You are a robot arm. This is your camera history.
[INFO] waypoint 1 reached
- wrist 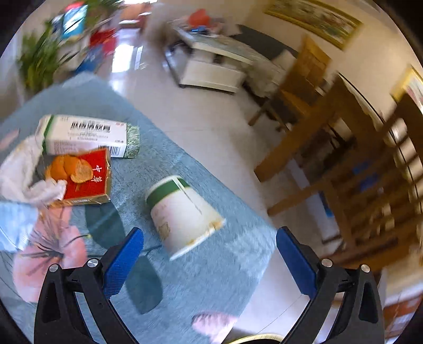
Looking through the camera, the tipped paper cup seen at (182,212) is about 6.0 inches away.
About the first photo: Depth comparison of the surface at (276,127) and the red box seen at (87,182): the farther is the surface at (276,127).
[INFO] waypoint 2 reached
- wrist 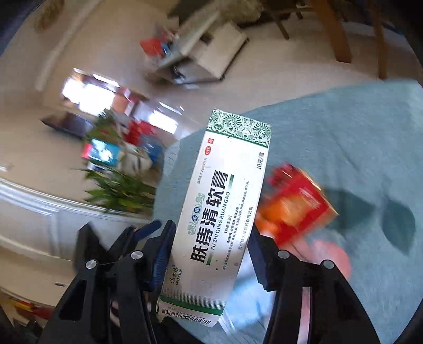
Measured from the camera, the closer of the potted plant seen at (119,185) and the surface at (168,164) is the surface at (168,164).
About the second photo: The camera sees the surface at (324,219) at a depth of 5.5 inches.
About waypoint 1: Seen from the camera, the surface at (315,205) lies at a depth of 42.9 inches.
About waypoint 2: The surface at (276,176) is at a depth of 7.2 inches.
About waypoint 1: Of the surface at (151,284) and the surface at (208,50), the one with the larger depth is the surface at (208,50).
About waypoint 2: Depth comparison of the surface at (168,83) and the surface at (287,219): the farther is the surface at (168,83).
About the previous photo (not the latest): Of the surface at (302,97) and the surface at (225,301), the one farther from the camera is the surface at (302,97).
